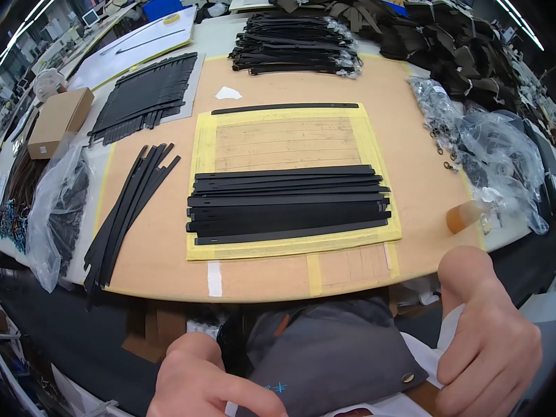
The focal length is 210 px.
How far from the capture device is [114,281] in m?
0.381

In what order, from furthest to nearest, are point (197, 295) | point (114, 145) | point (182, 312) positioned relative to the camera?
1. point (182, 312)
2. point (114, 145)
3. point (197, 295)

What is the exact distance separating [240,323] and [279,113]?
64.0 cm

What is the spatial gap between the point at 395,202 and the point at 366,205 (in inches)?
3.52

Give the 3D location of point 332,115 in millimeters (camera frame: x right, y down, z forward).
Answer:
(148, -250, 520)

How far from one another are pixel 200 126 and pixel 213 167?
0.135 meters

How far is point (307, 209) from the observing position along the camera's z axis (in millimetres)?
418

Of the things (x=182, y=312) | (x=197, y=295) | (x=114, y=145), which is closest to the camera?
(x=197, y=295)

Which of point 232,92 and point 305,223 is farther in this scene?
point 232,92

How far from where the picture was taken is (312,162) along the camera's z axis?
47.3 cm

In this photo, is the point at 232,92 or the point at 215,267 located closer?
the point at 215,267

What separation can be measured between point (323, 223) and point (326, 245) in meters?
0.046

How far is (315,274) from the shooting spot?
398mm

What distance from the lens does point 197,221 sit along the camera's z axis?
41.4 centimetres

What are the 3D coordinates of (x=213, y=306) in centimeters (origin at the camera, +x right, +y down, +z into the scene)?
(-25.8, 39.8, 76.5)

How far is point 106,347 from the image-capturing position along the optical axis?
1.981 ft

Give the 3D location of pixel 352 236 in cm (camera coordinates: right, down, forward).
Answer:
(15.3, 5.7, 41.7)

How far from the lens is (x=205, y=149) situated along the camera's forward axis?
481 millimetres

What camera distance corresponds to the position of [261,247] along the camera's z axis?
40.9cm

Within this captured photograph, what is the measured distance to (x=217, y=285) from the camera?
1.288ft

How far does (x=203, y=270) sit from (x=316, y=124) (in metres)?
0.434

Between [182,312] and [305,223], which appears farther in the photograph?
[182,312]

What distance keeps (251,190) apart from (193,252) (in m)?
0.175
